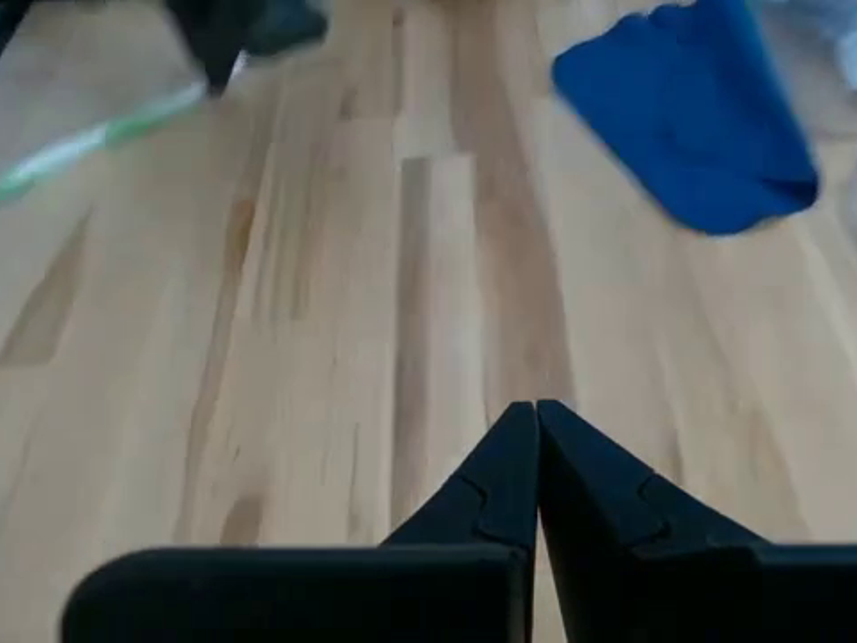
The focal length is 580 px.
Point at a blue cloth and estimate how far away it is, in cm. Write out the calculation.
Location: (668, 83)
Endpoints: (618, 155), (780, 84)
Apparent size = sqrt((780 - 618)^2 + (155 - 84)^2) = 177 px
True size ≈ 11.0 cm
Depth = focal length * true size / apparent size = 580 * 11.0 / 177 = 36.0 cm
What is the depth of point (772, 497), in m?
0.248
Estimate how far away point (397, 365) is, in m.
0.289
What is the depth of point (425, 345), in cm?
29.4
